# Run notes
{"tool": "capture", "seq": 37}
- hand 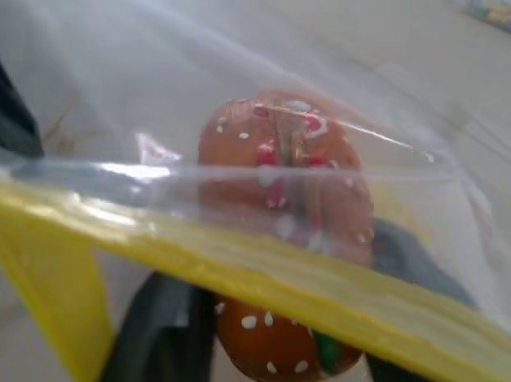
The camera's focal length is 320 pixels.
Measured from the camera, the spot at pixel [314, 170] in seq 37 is 7 centimeters away.
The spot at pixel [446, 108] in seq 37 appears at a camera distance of 23 centimeters.
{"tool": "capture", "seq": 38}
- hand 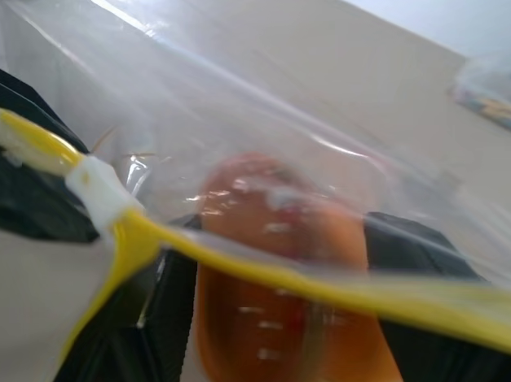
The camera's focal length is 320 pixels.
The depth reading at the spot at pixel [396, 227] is 8 centimeters.
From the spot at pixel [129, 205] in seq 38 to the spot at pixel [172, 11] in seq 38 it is 44 centimeters.
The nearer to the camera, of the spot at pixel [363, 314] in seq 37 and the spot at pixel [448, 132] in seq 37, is the spot at pixel [363, 314] in seq 37.
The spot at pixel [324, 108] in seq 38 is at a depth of 29 centimeters.
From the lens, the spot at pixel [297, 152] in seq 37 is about 7 centimeters away.
